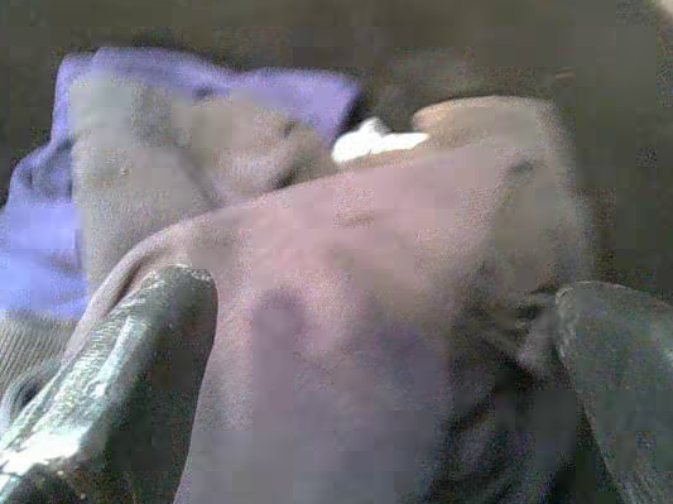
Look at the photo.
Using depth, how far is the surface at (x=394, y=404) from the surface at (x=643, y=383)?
~6.4 centimeters
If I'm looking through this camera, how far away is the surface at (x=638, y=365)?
~7.6 centimeters
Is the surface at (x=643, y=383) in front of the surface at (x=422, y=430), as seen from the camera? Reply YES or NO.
YES
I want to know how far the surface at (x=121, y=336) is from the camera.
~7.0 centimeters
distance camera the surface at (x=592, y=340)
~8.6 centimeters
